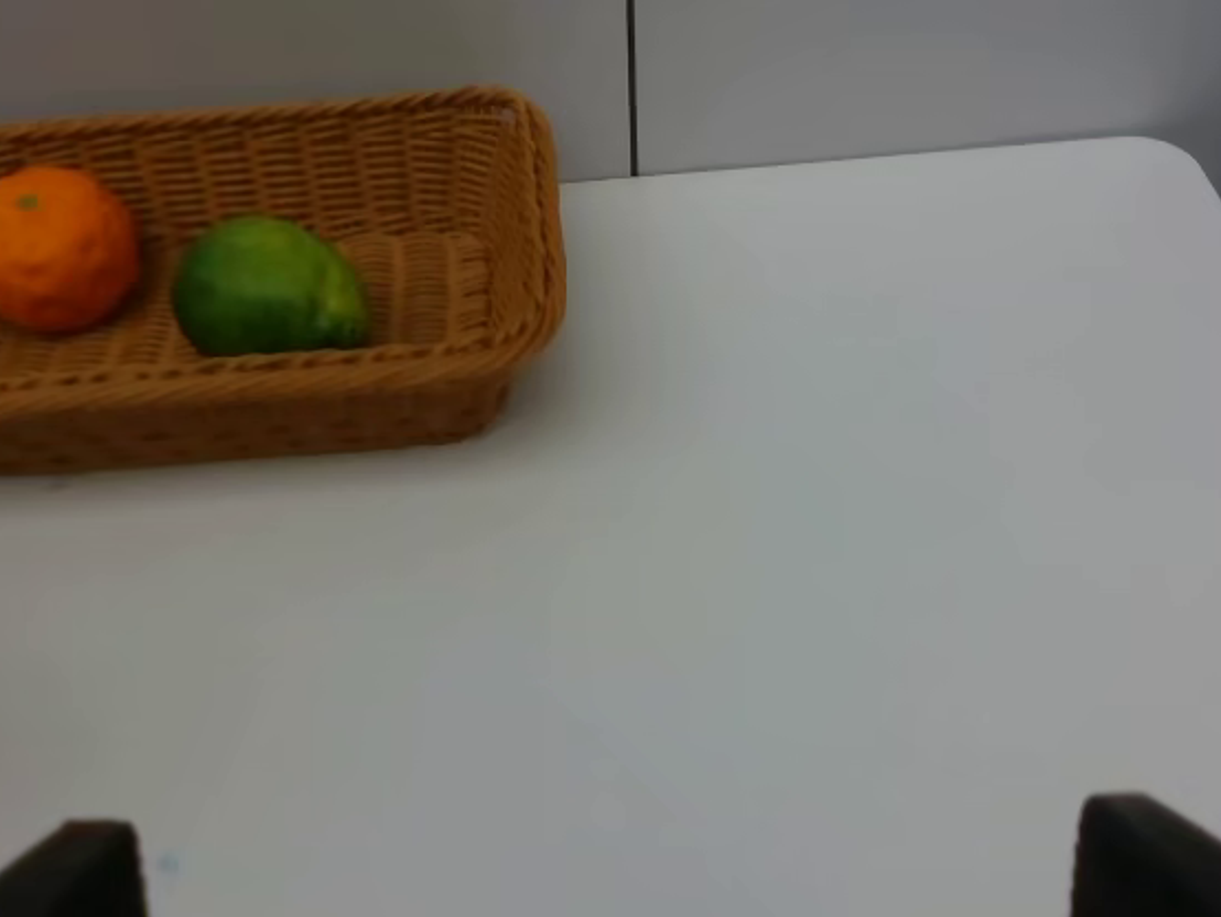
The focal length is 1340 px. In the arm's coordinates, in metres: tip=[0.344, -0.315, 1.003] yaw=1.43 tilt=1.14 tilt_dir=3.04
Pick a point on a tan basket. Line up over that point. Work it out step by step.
Tan basket: at (457, 389)
Where the gripper would land: below the image
Gap right in the image ~ -0.054 m
Gap up in the image ~ 0.342 m
Image right, in the arm's axes = (cos(yaw), sin(yaw)) = (cos(1.43), sin(1.43)) = (0.140, 0.990)
Image up, in the arm's axes = (-sin(yaw), cos(yaw)) = (-0.990, 0.140)
Move = gap right * image right + gap up * image up = -0.054 * (0.140, 0.990) + 0.342 * (-0.990, 0.140) = (-0.346, -0.006) m
Target = tip + move = (0.344, -0.315) + (-0.346, -0.006) = (-0.002, -0.321) m
Length of the move = sqrt((-0.346)**2 + (-0.006)**2) = 0.346 m
Lined up before moving (within 0.02 m)? 0.346 >= 0.02, so no
